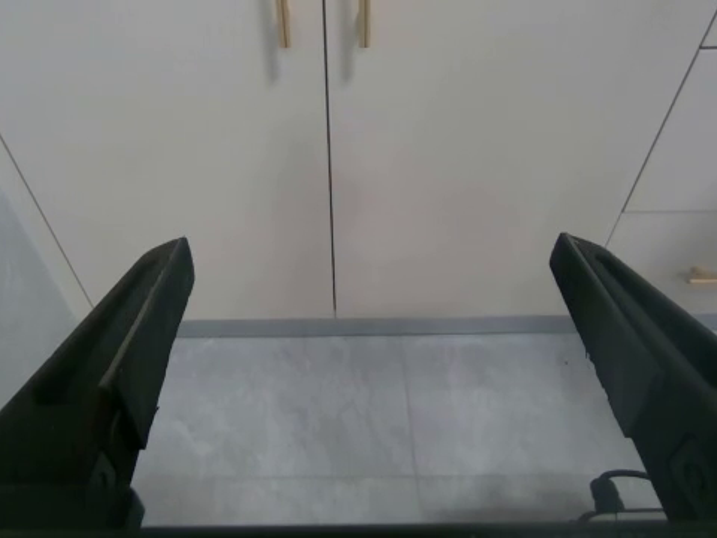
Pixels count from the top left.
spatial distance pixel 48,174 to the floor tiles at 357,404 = 0.61 m
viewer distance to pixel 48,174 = 0.62 m
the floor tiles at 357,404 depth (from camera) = 0.88 m
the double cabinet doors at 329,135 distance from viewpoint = 0.62 m
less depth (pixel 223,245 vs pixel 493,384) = pixel 223,245
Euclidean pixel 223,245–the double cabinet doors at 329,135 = 0.24 m
